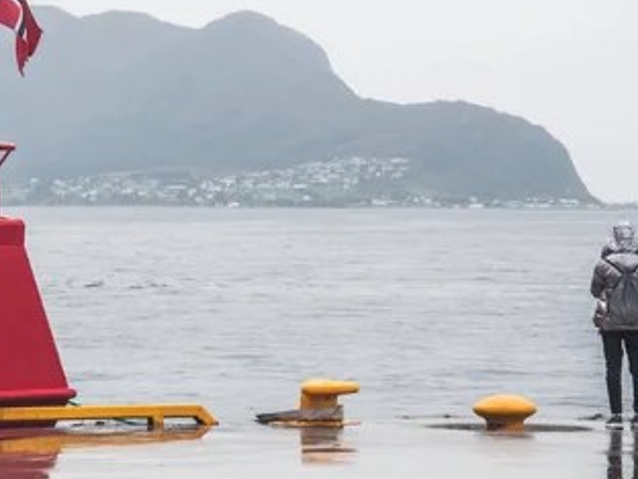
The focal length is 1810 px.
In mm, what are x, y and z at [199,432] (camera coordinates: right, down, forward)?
(-1126, 1818, 16993)

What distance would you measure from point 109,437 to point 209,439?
3.12 feet

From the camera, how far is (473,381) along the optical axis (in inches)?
1759

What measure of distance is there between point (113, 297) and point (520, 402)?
62.0 metres

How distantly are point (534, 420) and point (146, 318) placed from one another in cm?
4844

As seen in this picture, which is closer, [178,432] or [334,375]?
[178,432]

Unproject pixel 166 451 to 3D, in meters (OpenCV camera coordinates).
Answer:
(-1.29, 1.79, 15.29)

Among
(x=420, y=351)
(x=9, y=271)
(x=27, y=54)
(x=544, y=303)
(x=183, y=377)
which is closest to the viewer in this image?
(x=9, y=271)

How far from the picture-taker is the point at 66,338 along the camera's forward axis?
56.9 m

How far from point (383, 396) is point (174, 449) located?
25.2 meters

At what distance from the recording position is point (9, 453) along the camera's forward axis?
14498mm

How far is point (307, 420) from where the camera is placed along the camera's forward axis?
1837cm

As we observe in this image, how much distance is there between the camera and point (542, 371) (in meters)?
47.9

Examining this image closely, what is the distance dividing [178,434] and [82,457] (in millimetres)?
2495

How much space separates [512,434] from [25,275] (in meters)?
4.86

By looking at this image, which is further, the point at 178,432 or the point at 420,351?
the point at 420,351

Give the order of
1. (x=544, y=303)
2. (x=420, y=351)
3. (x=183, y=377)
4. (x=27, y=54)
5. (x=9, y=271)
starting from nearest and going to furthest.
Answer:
(x=9, y=271) < (x=27, y=54) < (x=183, y=377) < (x=420, y=351) < (x=544, y=303)

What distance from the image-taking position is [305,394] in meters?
18.6

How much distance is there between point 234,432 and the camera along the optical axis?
55.8ft

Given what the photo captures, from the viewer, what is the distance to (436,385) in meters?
43.5

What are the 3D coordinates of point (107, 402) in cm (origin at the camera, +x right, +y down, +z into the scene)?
(-451, 346, 3844)

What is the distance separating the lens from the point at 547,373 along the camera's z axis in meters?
47.4
